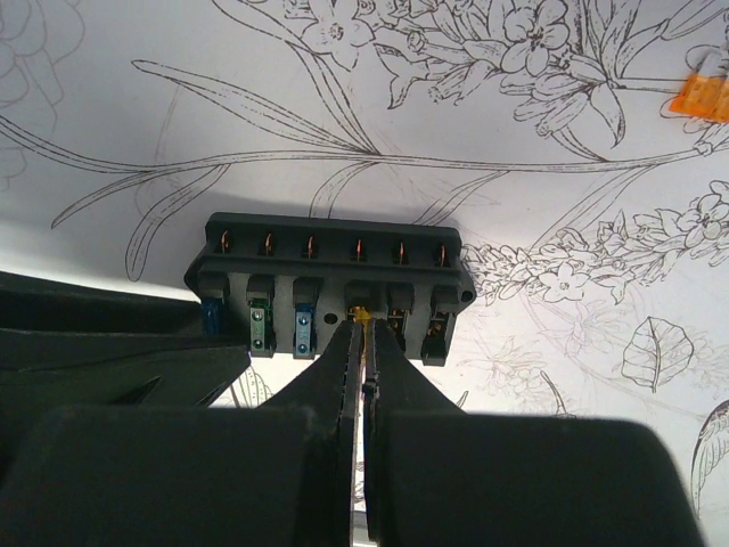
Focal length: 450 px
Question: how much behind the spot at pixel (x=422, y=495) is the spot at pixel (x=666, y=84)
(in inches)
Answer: By about 4.5 inches.

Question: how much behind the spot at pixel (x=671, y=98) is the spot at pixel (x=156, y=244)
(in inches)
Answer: By about 0.9 inches.

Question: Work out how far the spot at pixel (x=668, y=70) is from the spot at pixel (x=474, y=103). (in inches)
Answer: Straight line: 2.5 inches.

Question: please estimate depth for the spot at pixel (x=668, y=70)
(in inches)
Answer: Close to 5.7 inches.

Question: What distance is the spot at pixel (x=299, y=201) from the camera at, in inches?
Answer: I'd estimate 6.5 inches.

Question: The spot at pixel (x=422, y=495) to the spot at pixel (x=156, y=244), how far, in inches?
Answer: Close to 6.6 inches.

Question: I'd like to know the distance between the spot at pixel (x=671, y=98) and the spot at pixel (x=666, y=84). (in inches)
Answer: Around 0.2 inches.

